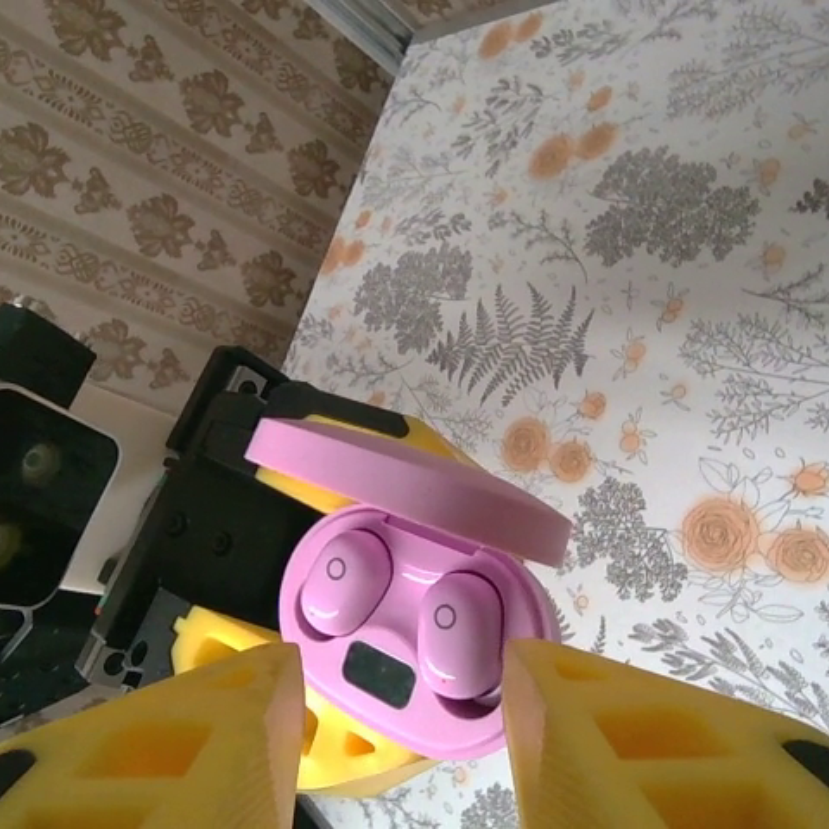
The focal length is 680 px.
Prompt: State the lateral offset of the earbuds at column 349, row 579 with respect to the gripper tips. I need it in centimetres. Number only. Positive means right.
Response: -1.0

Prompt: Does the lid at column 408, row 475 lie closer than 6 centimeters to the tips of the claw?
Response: yes

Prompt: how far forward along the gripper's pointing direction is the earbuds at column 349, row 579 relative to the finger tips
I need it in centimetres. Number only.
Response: 3.5

